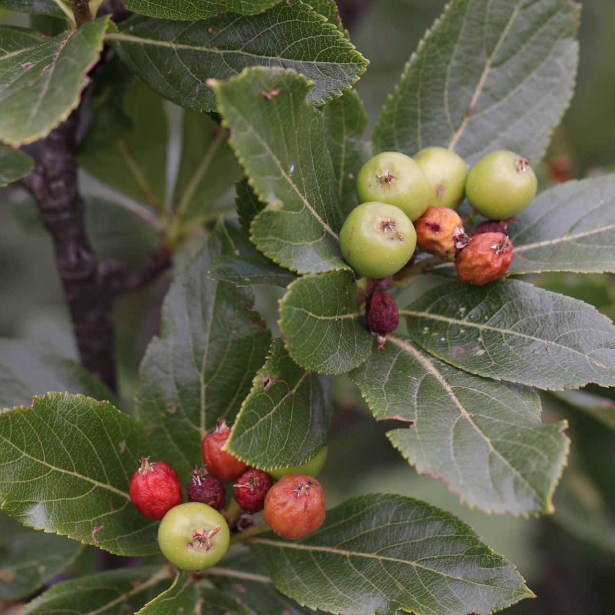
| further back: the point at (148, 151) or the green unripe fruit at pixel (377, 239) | the point at (148, 151) |
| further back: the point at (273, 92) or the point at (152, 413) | the point at (152, 413) |
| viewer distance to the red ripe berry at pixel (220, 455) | 18.1 cm |
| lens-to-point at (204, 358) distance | 19.2 cm |
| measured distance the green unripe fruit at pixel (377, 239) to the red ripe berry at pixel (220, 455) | 4.3 cm |
